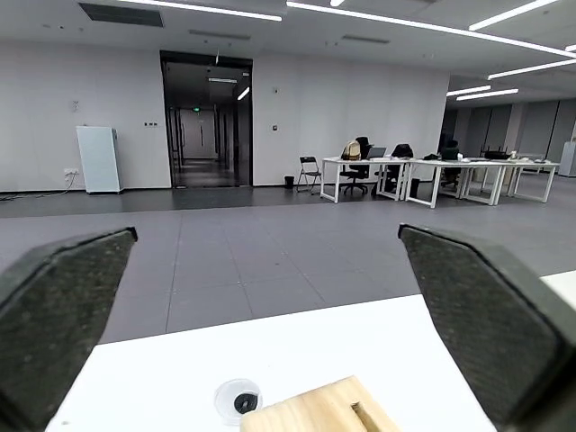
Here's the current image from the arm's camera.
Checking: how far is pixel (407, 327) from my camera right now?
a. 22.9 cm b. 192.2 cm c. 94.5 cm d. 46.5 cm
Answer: d. 46.5 cm
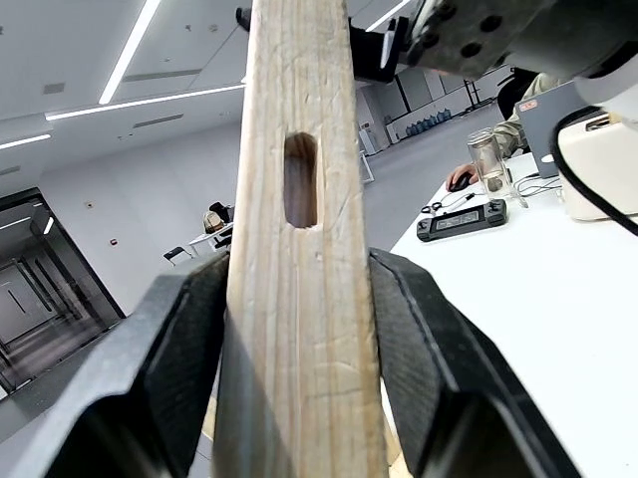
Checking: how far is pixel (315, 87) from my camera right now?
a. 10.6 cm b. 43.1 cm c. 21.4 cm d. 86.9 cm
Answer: a. 10.6 cm
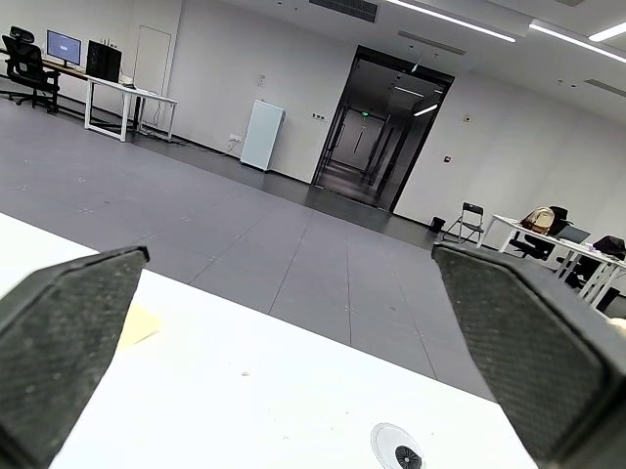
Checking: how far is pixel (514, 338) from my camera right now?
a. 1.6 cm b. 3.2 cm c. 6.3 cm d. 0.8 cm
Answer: c. 6.3 cm
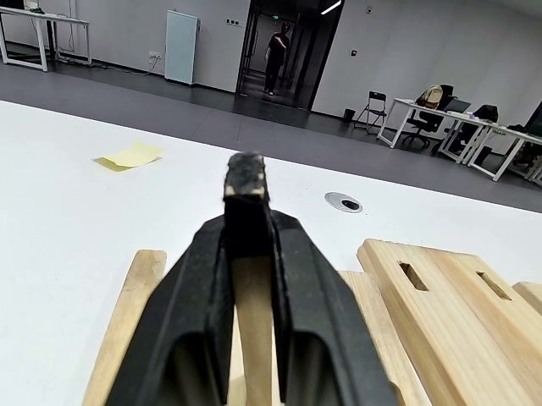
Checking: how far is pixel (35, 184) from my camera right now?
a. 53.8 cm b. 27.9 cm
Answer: b. 27.9 cm
